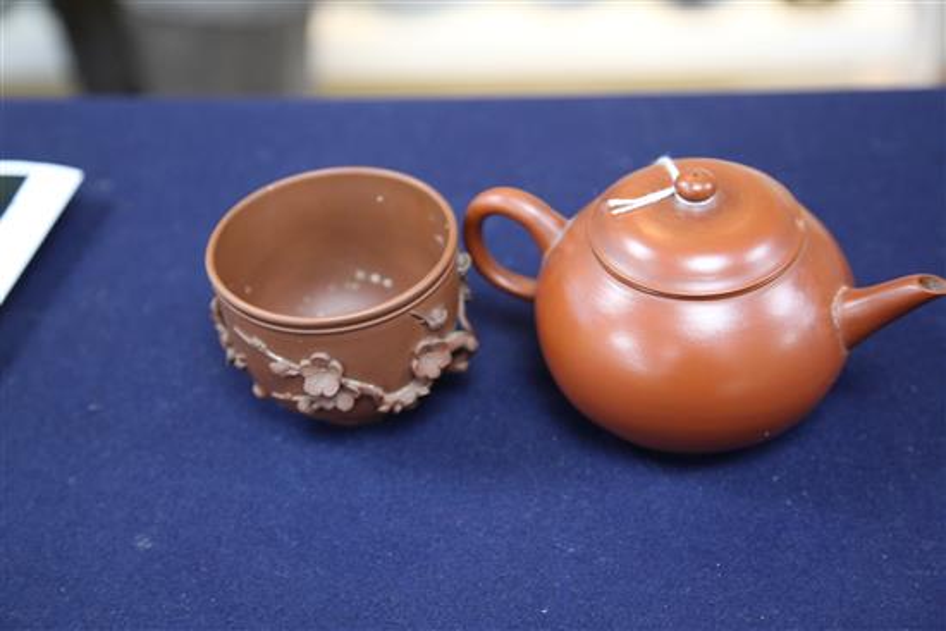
Input: Which would the camera see as farther away: the cup rim at pixel (343,317) or pixel (112,196)?
[A] pixel (112,196)
[B] the cup rim at pixel (343,317)
Output: [A]
Input: Straight-line distance, the cup rim at pixel (343,317) to the teapot body at pixel (690,346)?
[A] 0.103 meters
[B] 0.470 meters
[C] 0.220 meters
Output: [A]
Input: The brush pot shaped cup at pixel (341,291) or the white string on lid at pixel (649,196): which one is farther away from the camera?
[A] the brush pot shaped cup
[B] the white string on lid
Output: [A]
Input: What's the depth to the teapot body at pixel (690,346)?
[A] 0.413 meters
[B] 0.806 meters
Output: [A]
Input: Give the depth of the teapot lid at pixel (695,227) relative to the camera.
[A] 0.260 meters
[B] 0.664 meters
[C] 0.415 meters
Output: [C]
